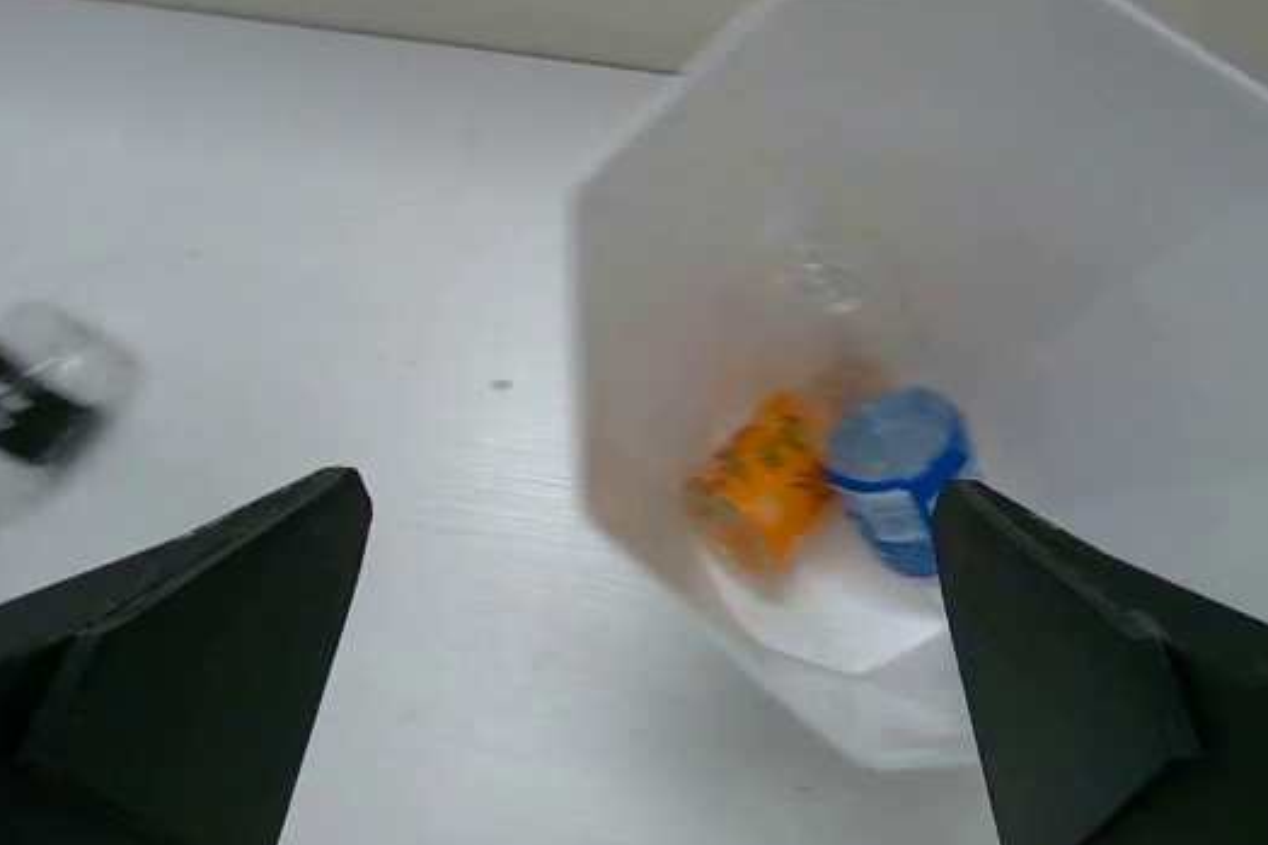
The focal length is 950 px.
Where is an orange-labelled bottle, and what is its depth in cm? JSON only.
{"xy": [761, 483], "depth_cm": 44.6}
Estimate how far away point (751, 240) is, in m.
0.360
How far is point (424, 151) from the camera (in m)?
0.591
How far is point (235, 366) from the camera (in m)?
0.550
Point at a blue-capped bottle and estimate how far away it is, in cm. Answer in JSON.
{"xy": [891, 478], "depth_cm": 41.2}
